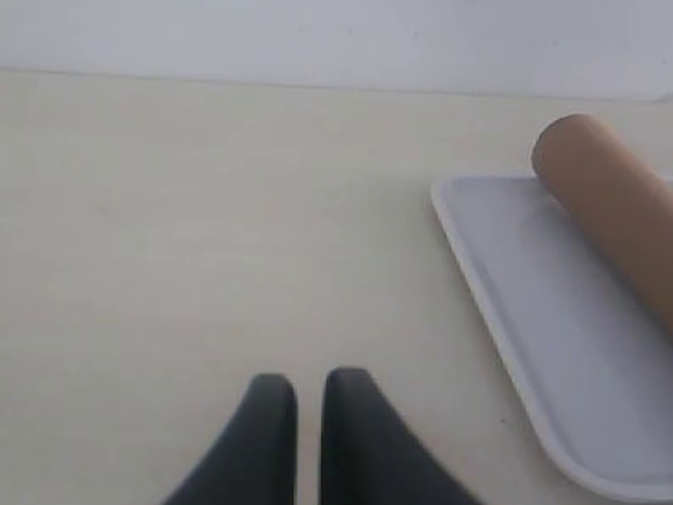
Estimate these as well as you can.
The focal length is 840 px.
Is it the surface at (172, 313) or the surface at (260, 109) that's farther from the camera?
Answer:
I'd go with the surface at (260, 109).
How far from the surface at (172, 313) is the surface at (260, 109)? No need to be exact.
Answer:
I get 25 cm.
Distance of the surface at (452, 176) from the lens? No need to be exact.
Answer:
The surface at (452, 176) sits about 54 cm away.
